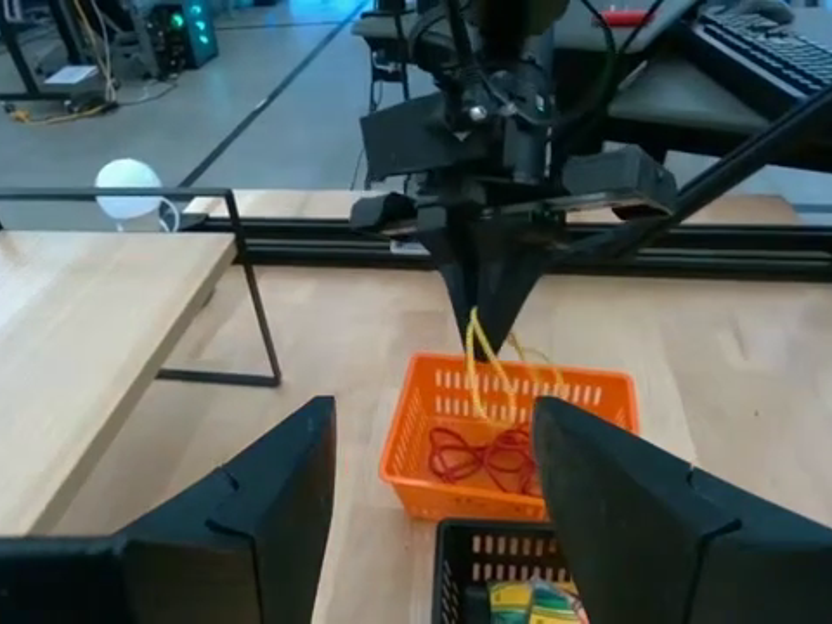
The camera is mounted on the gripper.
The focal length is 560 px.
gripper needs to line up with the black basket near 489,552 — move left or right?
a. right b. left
a

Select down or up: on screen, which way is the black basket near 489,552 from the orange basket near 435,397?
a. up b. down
b

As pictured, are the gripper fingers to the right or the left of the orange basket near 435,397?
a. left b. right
a

